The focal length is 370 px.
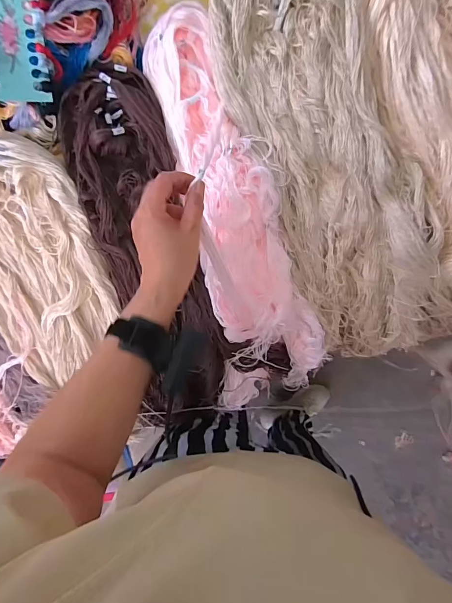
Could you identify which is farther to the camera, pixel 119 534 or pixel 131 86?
pixel 131 86

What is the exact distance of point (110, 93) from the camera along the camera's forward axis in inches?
18.21

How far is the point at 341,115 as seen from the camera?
441mm

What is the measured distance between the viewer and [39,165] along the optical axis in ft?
1.542

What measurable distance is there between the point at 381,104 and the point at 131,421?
0.470 meters

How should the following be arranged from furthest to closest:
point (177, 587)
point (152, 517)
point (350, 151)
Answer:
point (350, 151) > point (152, 517) > point (177, 587)

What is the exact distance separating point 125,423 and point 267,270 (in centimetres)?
26.5

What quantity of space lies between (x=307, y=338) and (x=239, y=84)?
0.331m

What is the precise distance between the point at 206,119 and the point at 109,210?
0.176 meters

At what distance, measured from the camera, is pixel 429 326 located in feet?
1.595

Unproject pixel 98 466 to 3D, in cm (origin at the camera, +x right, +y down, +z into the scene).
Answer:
(-10.8, 13.9, 30.8)

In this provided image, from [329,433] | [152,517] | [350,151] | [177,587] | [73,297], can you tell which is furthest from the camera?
[329,433]

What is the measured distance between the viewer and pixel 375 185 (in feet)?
1.477

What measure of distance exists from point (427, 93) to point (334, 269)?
231 millimetres

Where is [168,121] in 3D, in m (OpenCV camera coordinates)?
(-0.076, -0.233, 0.476)

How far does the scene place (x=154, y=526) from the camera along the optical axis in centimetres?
17.4

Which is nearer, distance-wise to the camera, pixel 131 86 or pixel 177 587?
pixel 177 587

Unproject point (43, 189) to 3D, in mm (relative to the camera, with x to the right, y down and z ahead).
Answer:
(-243, -148, 483)

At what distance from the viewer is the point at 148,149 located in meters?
0.468

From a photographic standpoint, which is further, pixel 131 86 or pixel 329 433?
pixel 329 433

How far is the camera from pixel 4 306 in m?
0.506

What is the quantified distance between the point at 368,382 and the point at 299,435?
1.692 ft

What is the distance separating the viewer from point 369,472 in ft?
4.445
